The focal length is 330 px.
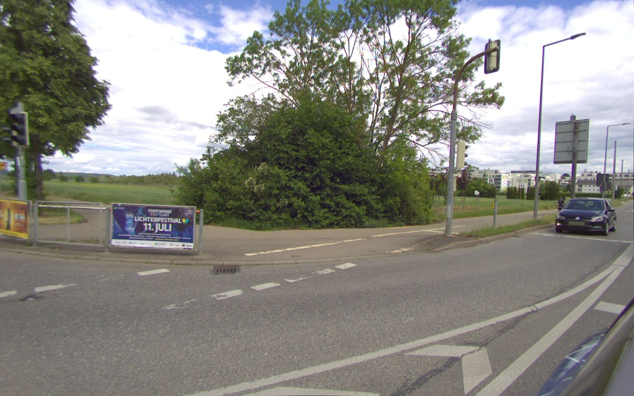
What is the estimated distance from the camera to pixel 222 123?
47.0 ft

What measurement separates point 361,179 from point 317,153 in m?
3.60

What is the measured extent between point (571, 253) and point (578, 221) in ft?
19.4

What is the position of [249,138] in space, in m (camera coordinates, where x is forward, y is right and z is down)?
(14.73, -2.86, -2.43)

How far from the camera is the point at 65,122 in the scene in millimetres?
14044

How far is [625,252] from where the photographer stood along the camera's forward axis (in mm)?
8502

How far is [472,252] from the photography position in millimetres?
8410

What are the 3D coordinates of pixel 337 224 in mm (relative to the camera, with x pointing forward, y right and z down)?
(14369, 1088, 1264)

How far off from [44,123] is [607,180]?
164 feet

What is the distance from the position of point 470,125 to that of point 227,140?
13103mm

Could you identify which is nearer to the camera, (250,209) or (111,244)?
(111,244)

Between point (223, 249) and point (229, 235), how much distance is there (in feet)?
8.51

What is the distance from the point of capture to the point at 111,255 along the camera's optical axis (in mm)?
6863

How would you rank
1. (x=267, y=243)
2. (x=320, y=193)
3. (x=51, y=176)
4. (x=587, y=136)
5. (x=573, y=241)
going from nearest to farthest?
(x=267, y=243) < (x=573, y=241) < (x=320, y=193) < (x=51, y=176) < (x=587, y=136)

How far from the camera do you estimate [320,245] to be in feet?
29.0

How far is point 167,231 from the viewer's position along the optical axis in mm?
7078

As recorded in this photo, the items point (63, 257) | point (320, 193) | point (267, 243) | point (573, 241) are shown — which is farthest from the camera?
point (320, 193)

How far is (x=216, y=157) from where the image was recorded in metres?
14.8

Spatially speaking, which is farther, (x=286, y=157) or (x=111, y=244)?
(x=286, y=157)

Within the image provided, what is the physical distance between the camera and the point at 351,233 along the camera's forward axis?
11613 mm

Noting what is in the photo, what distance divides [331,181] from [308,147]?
1.67m

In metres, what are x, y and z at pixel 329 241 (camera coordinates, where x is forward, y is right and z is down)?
(9.54, 0.49, 1.34)
